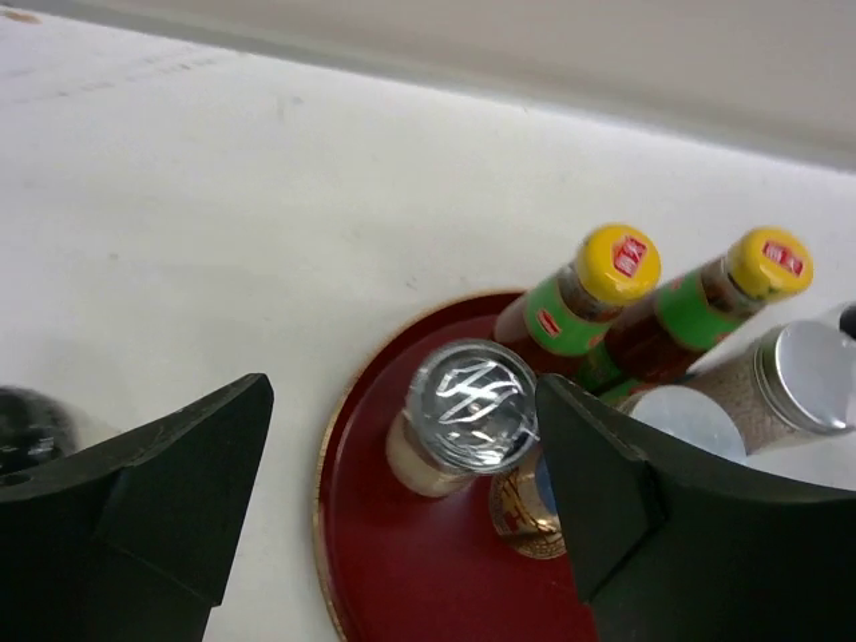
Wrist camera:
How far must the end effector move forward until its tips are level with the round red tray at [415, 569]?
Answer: 0.009 meters
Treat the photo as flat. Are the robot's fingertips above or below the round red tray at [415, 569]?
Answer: above
